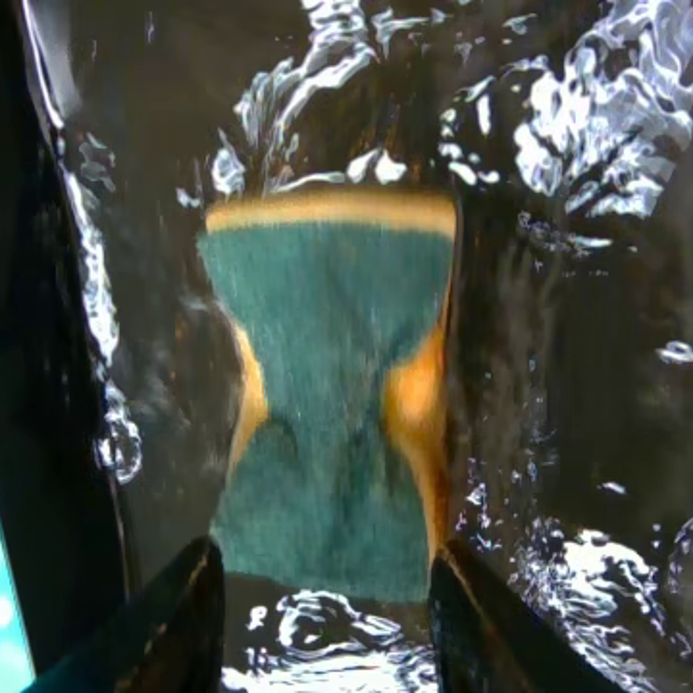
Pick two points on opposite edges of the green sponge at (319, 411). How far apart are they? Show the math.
Physical span: about 8.5 cm
Opposite edges: (313, 588), (328, 192)
Span in the image = sqrt((328 - 313)^2 + (588 - 192)^2) = 396 px
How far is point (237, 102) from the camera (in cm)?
14.6
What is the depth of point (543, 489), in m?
0.16
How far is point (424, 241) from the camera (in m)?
0.12
